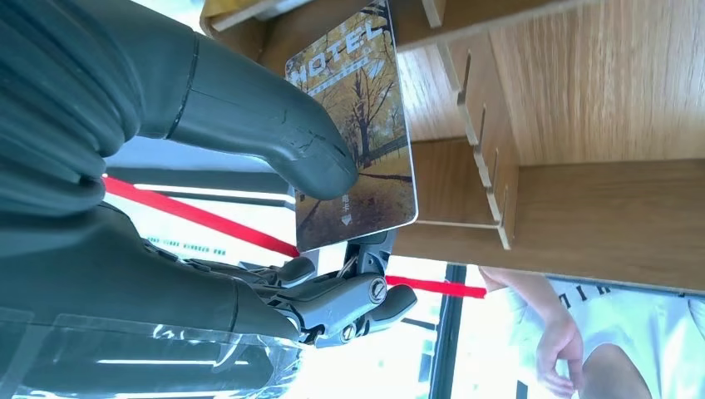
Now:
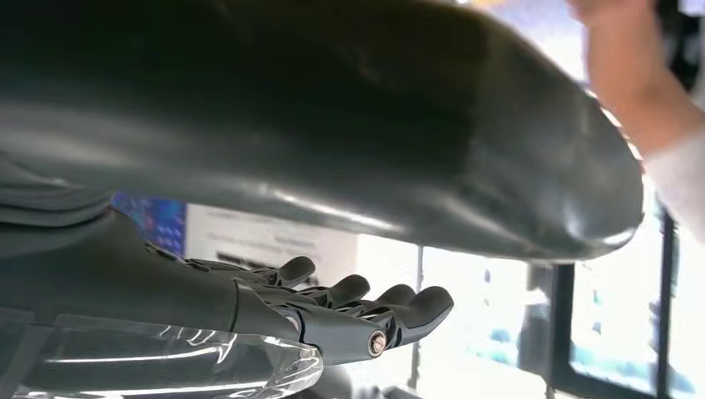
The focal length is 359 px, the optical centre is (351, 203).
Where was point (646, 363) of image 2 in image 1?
out of view
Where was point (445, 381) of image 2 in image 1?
out of view
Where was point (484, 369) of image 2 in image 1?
out of view
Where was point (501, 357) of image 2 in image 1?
out of view
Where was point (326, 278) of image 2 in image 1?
hidden
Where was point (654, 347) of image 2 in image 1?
out of view
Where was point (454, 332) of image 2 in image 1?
out of view
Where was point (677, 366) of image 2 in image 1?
out of view
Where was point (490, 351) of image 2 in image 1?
out of view
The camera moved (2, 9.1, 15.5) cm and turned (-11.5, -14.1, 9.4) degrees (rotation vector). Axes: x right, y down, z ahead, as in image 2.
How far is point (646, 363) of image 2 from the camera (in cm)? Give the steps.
In image 1: out of view, so can't triangulate
Estimated depth ≈ 264.9 cm
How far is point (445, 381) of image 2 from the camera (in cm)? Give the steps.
In image 1: out of view, so can't triangulate
Estimated depth ≈ 358.3 cm
